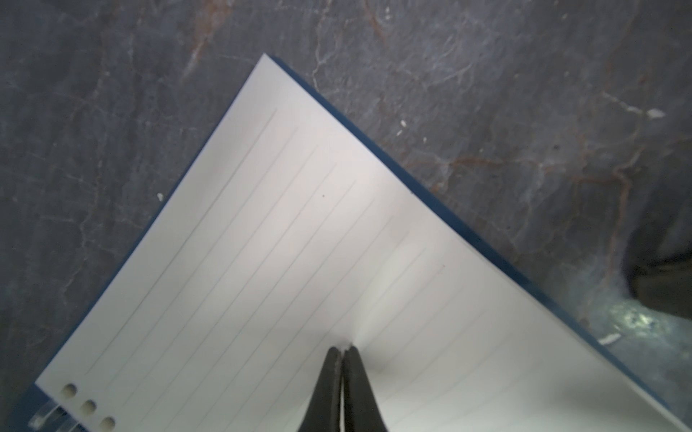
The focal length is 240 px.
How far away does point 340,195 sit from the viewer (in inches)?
3.55

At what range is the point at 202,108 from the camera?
9.1 cm

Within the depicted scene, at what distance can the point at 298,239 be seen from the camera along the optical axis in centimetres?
9.3

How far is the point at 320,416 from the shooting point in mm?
62

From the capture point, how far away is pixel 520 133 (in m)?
0.090

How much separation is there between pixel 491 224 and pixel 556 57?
6.1 centimetres

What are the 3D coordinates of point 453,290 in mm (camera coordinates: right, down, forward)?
(42, 26, 92)

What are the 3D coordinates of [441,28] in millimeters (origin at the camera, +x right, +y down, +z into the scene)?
(35, -64, 87)

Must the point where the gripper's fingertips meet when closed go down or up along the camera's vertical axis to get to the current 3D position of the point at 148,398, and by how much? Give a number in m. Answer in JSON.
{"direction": "down", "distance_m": 0.019}

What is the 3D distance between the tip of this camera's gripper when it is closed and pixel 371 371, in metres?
0.012

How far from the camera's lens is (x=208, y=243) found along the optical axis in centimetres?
9.4

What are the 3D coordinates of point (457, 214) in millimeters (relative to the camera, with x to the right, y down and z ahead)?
(44, -1, 94)

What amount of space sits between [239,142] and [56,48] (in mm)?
75

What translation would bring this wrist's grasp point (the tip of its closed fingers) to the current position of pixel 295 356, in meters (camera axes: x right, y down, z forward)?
(-0.019, 0.001, 0.002)

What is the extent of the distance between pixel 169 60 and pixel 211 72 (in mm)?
16

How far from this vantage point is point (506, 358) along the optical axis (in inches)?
3.70

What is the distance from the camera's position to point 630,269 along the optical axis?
0.094m

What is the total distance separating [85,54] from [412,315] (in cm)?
15.3

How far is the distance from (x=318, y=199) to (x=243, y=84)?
1.94 inches

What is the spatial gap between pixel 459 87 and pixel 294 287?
0.094 meters

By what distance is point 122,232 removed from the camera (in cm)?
9.6

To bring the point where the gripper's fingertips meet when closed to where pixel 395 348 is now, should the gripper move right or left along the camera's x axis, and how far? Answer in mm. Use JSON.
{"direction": "right", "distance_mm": 20}
